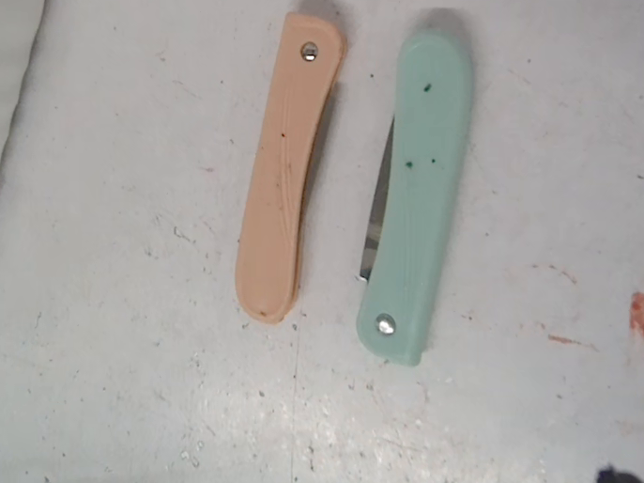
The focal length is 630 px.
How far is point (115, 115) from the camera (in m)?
0.252
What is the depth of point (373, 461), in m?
0.215
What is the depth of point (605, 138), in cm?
17.5
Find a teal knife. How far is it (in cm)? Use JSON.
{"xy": [434, 81], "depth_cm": 18.6}
